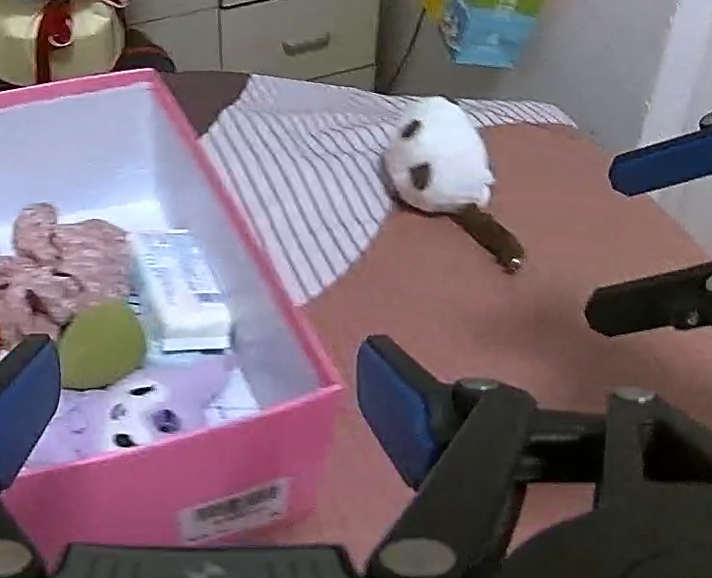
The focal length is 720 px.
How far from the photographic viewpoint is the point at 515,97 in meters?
1.105

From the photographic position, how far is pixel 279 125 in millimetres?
599

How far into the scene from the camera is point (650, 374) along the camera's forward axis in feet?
1.471

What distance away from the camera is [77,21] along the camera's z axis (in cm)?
82.3

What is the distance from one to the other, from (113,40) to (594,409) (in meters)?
0.761

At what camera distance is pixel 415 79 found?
4.573ft

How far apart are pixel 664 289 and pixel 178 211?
330 millimetres

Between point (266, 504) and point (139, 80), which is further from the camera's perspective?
point (139, 80)

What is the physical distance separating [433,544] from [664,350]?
17.48 inches

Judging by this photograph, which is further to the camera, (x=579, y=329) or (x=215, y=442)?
(x=579, y=329)

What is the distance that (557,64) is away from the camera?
99.3 centimetres

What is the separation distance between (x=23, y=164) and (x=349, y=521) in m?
0.312

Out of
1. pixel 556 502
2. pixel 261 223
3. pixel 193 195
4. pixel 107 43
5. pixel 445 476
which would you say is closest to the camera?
pixel 445 476

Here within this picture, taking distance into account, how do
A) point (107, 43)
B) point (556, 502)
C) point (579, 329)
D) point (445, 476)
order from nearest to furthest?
1. point (445, 476)
2. point (556, 502)
3. point (579, 329)
4. point (107, 43)

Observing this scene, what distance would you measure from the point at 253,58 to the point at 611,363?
1.005 metres

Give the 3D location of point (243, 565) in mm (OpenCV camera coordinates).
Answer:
(-9, 26, 64)

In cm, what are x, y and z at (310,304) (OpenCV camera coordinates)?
(-2.9, 1.0, 46.5)

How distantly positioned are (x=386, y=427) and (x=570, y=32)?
95.2 cm

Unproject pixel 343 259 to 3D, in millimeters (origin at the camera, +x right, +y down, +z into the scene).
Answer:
(-9, -20, 499)

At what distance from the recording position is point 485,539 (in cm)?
7.1

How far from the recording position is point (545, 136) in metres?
0.657

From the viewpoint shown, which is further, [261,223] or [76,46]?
[76,46]

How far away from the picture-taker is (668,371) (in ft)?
1.481
